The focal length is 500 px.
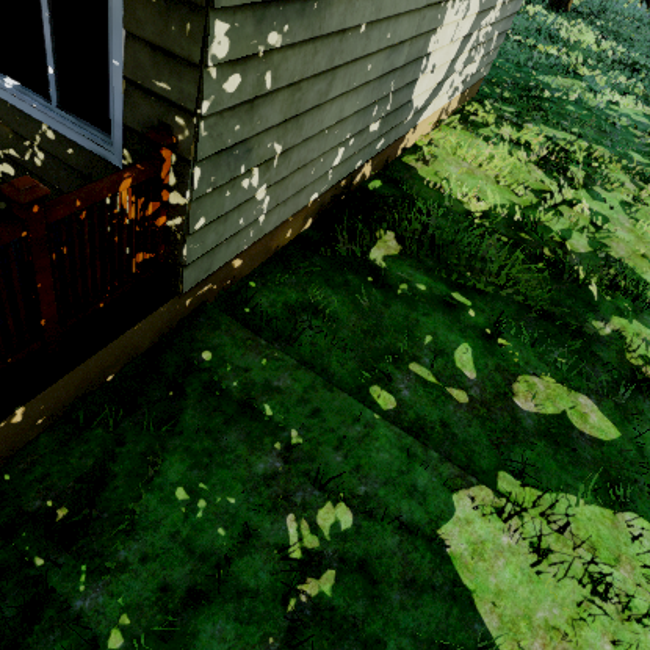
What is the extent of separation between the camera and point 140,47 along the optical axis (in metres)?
2.37

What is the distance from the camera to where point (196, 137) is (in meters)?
2.52

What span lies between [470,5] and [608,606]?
19.0 feet

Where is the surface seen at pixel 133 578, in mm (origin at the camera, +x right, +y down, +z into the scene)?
(-945, 1239, 2434)

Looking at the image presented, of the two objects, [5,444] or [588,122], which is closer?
[5,444]

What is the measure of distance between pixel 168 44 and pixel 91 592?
8.66ft

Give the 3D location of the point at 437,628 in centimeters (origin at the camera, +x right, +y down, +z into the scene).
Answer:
(55, 154, 271)

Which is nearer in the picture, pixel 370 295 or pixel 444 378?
pixel 444 378

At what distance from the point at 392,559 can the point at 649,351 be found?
3496mm

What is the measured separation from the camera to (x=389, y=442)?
3394 mm

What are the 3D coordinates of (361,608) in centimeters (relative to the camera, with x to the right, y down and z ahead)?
(17, 144, 266)

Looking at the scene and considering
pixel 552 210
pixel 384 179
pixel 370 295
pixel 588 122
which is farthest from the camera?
pixel 588 122

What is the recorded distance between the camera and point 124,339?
3.00m

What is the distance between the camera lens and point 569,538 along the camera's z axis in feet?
11.0

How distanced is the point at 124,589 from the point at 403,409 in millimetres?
2090

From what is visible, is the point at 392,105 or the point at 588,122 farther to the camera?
the point at 588,122

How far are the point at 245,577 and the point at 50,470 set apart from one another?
119 cm

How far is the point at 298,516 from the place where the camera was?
2886 mm

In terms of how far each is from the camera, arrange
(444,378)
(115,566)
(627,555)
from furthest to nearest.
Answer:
(444,378)
(627,555)
(115,566)

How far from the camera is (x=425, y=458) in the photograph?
339 cm

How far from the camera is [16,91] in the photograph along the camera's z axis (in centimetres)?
300

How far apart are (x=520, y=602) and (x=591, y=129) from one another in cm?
893

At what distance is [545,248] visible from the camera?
19.2ft
